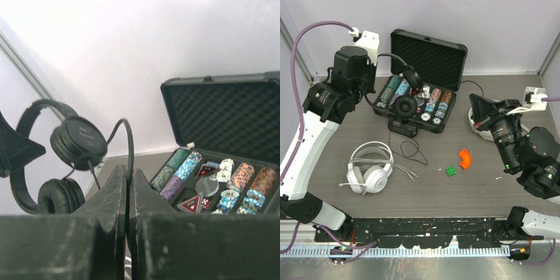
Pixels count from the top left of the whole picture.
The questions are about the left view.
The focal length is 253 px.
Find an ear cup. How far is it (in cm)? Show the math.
Pixel: (78, 143)
Edges: (55, 128), (102, 158)
Span in pixels = √((102 - 55)² + (158 - 128)²) = 56 px
Actual span ≈ 6.8 cm
Depth = focal length · actual span / span in pixels = 253 · 6.8 / 56 = 30.7 cm
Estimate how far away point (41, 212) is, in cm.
32.1
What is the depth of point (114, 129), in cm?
88.6
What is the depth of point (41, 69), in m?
0.891
